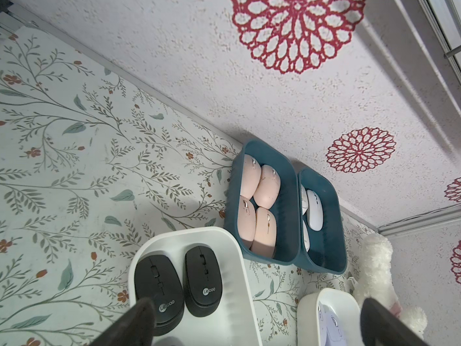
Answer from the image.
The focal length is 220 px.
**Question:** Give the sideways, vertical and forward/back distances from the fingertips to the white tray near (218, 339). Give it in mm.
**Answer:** You'd move 66 mm left, 268 mm down and 141 mm forward.

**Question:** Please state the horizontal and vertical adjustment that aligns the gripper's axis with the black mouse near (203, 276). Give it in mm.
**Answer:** To center the black mouse near (203, 276) on the tool axis, the gripper moves 89 mm left and 182 mm down.

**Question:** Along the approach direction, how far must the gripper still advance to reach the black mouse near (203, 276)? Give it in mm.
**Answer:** 181 mm in the pointing direction.

